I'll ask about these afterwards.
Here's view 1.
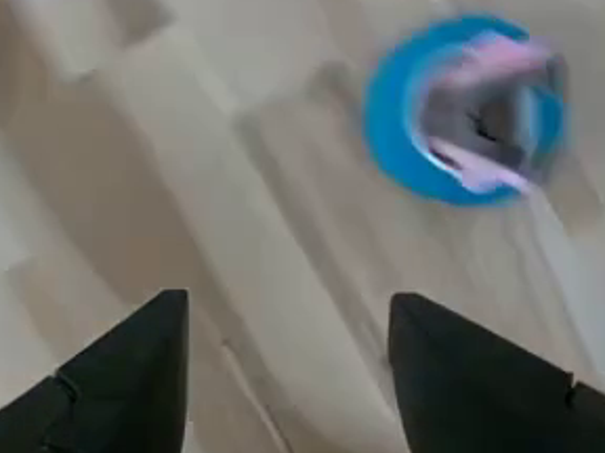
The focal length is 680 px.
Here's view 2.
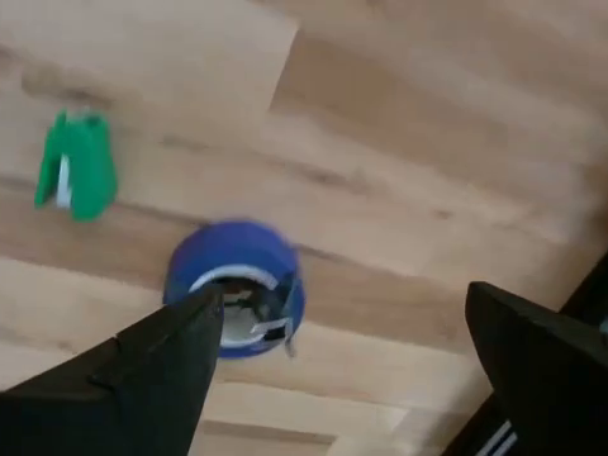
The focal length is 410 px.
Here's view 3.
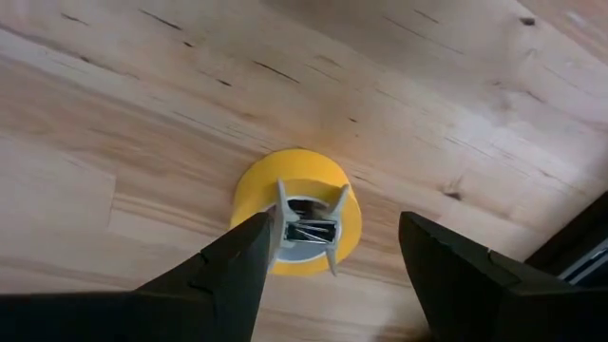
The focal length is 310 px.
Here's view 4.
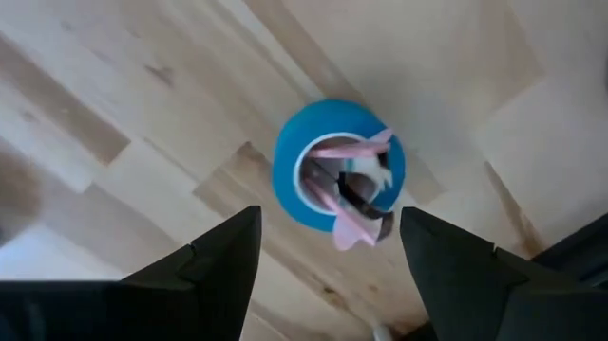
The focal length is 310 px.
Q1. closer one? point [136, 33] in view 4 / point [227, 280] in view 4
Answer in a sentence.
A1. Point [227, 280] in view 4 sits closer.

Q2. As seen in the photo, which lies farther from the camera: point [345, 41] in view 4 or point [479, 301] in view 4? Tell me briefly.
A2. Probably point [345, 41] in view 4.

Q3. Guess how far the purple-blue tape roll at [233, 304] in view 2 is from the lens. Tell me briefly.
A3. Looks like 17.0cm.

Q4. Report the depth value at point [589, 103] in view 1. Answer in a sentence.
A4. Point [589, 103] in view 1 sits about 26.7cm away.

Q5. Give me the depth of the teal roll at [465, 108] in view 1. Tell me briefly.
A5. Close to 23.3cm.

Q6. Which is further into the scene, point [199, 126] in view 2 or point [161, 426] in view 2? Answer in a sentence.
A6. That would be point [199, 126] in view 2.

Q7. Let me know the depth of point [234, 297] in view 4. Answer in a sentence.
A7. It's about 7.9cm away.

